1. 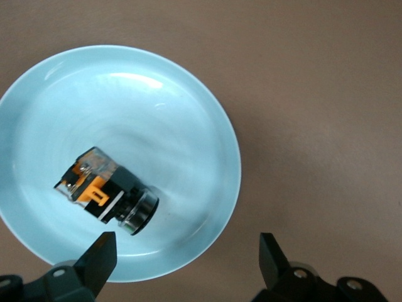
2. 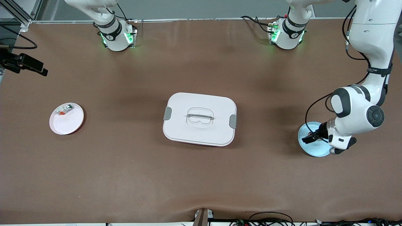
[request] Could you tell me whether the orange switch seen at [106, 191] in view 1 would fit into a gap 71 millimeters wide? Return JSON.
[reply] {"value": true}
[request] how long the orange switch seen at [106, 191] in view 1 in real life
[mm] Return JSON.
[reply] {"value_mm": 67}
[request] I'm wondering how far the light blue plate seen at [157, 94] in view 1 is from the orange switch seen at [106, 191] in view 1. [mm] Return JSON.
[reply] {"value_mm": 79}
